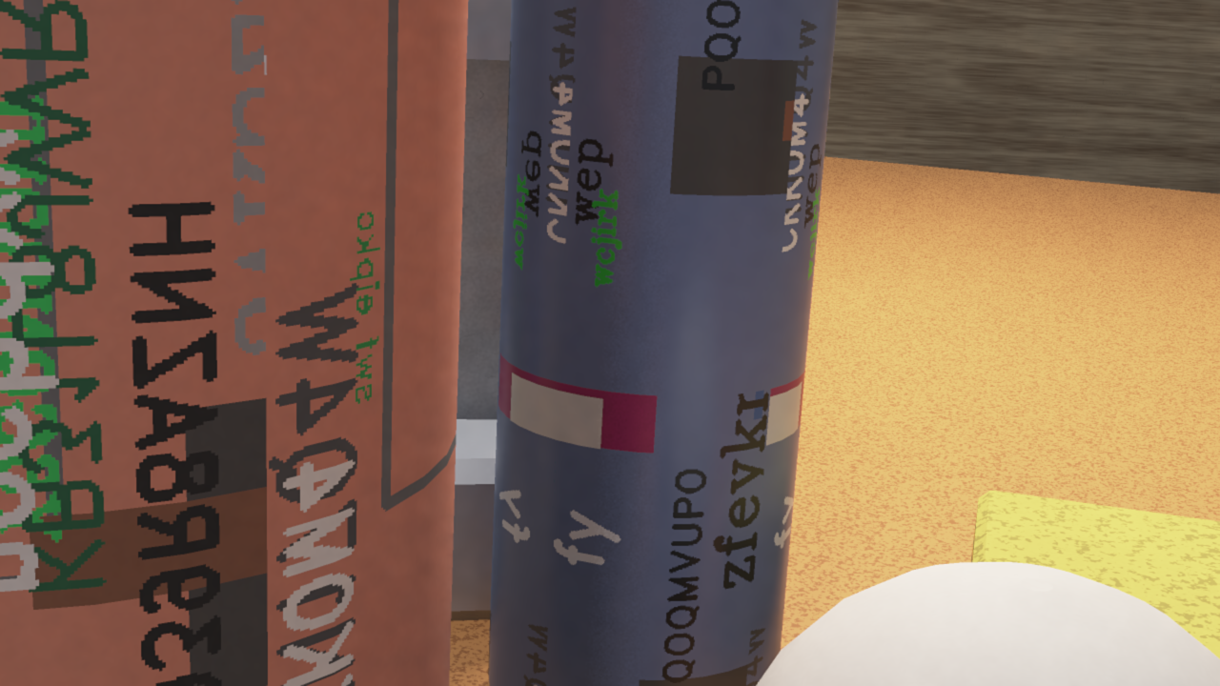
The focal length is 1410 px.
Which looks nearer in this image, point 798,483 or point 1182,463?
point 798,483

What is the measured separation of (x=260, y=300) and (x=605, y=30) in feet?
0.329

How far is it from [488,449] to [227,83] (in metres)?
0.176

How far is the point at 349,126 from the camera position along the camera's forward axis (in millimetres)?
126

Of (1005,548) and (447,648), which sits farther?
(1005,548)

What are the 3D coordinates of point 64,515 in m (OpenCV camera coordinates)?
(-0.046, 0.015, 0.118)

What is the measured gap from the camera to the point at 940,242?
80.8 cm

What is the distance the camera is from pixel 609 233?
8.46 inches

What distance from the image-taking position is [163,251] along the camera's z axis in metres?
0.116

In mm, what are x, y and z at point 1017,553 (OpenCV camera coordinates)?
(75, 38, 258)

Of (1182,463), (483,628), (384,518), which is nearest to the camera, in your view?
(384,518)

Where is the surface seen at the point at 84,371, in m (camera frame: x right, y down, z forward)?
(-0.043, 0.002, 0.116)

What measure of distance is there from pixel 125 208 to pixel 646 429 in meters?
0.118

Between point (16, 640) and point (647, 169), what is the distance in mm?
119

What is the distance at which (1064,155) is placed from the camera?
2593 millimetres

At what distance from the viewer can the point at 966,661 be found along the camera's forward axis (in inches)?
5.60

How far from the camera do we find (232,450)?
0.407 feet

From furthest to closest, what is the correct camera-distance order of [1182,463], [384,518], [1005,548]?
[1182,463] → [1005,548] → [384,518]

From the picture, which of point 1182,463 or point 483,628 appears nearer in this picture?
point 483,628

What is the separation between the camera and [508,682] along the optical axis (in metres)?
0.244

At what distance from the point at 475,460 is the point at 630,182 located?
89 millimetres

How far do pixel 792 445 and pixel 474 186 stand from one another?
0.096 m

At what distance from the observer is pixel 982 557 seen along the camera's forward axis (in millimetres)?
256
